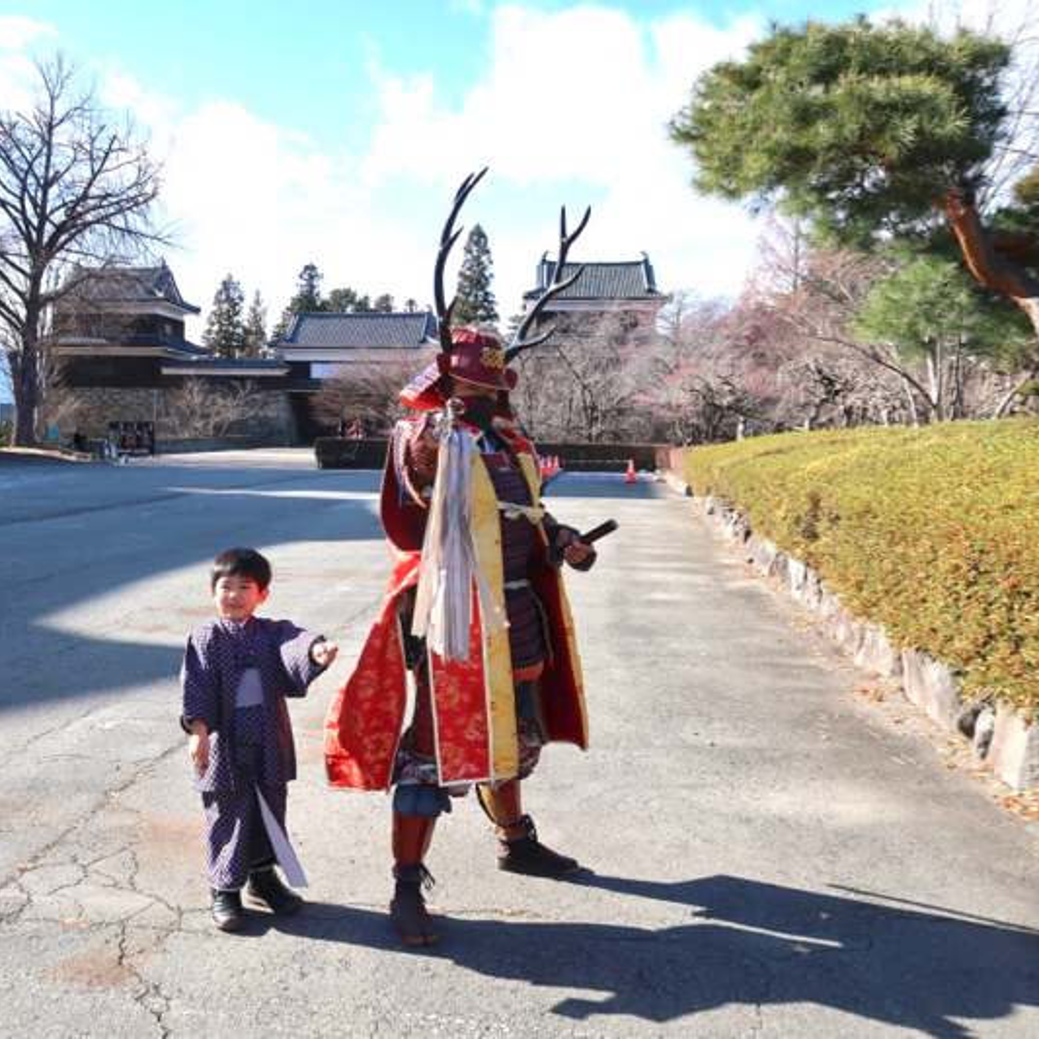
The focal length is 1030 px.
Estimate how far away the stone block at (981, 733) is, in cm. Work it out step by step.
Edges: (987, 707), (978, 759)
Actual span ~ 23.6 cm
Span in the image = sqrt((987 - 978)**2 + (759 - 707)**2) = 53 px
Distance from the camera = focal length * actual span / span in the image = 1030 * 23.6 / 53 = 458.6 cm
